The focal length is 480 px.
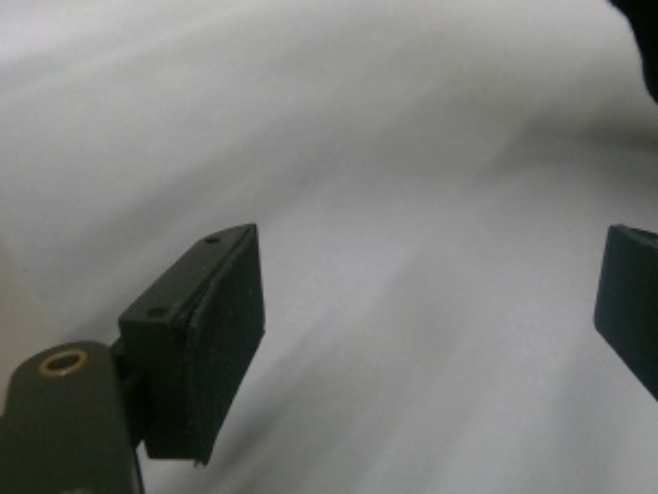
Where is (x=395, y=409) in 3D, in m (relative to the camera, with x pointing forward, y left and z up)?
(0.129, -0.019, -0.044)

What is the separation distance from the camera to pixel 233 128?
0.18 m

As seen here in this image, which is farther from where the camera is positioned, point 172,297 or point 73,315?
point 73,315

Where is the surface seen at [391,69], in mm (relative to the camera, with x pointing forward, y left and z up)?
(221, -30, 83)

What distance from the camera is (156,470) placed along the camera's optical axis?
0.376 ft

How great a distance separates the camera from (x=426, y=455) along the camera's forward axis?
0.12 m

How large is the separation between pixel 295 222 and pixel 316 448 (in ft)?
0.24

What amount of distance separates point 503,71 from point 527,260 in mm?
119

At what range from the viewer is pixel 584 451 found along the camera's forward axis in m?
0.13

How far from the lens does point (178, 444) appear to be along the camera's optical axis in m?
0.07

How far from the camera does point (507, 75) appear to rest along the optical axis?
0.23 metres

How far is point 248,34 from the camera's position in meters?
0.22

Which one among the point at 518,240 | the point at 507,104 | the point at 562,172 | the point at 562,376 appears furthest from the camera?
the point at 507,104

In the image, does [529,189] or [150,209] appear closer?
[150,209]

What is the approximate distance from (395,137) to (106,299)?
0.12 m

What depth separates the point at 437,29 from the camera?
0.25 meters

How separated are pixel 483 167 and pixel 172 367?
157 millimetres

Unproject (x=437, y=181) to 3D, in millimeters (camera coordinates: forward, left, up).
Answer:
(182, -43, 26)

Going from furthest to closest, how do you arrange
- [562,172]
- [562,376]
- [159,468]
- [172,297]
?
[562,172], [562,376], [159,468], [172,297]

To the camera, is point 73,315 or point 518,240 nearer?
point 73,315

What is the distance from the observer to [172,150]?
0.17 m

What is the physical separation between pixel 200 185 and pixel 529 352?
120mm

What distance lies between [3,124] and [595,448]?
212 millimetres
